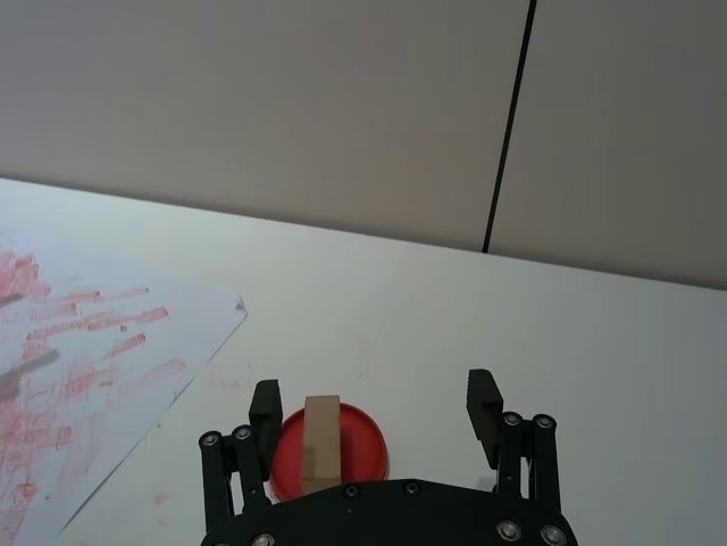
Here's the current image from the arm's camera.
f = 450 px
[INFO] sensor-to-pixel column 692, row 188 distance: 30 centimeters
[INFO] pixel column 389, row 286 camera depth: 36 centimeters
[INFO] camera proximity pixel column 85, row 157 vs pixel column 38, row 296: pixel column 38, row 296
[INFO] pixel column 322, row 75 depth beyond pixel column 657, row 506: 10 centimeters
[INFO] straight-line distance pixel column 94, row 303 to pixel column 322, row 75: 25 centimeters
[INFO] sensor-to-pixel column 94, row 303 distance: 35 centimeters
[INFO] est. distance pixel column 38, row 296 to pixel column 657, row 506: 45 centimeters
